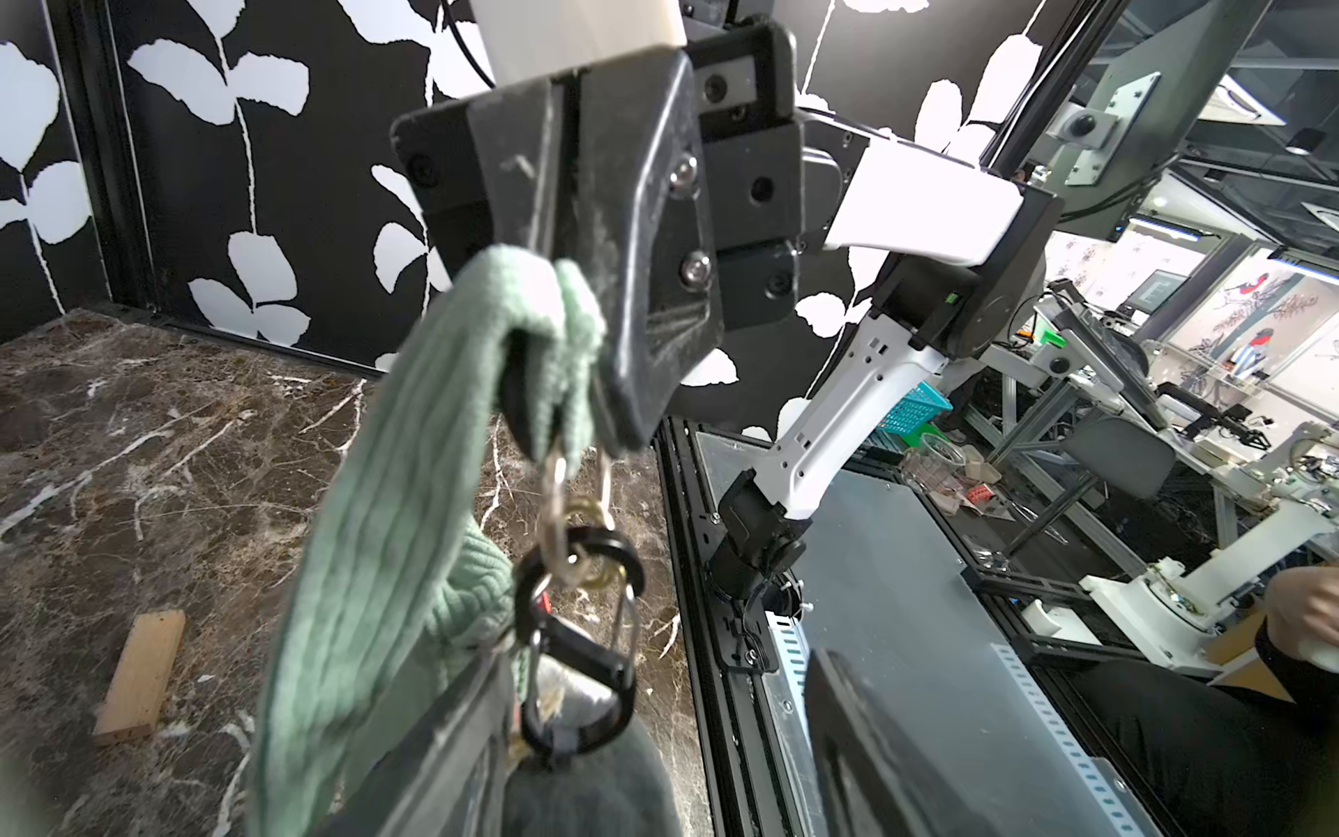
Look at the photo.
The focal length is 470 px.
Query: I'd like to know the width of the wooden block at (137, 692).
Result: 3.3 centimeters
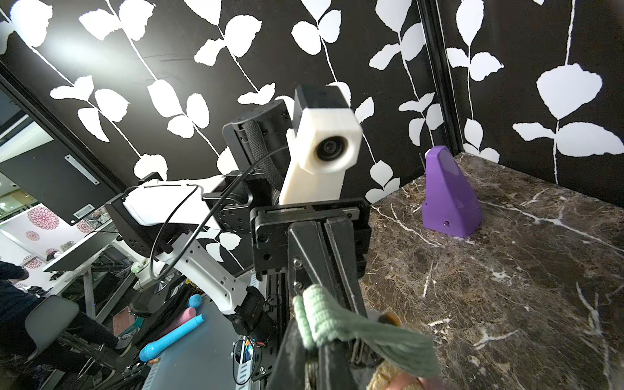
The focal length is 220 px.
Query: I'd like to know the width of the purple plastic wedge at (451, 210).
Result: 10.7 centimeters
